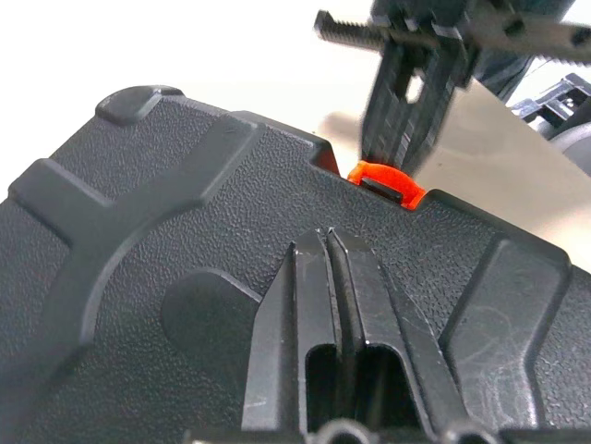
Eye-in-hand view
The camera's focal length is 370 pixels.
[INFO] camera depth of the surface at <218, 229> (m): 0.12
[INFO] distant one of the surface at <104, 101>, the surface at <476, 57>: surface at <104, 101>
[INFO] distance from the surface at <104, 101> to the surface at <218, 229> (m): 0.08
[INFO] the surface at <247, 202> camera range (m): 0.12
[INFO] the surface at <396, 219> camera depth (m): 0.11
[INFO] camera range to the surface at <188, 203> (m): 0.13
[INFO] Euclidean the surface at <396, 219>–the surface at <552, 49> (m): 0.07
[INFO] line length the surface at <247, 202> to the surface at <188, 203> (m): 0.02
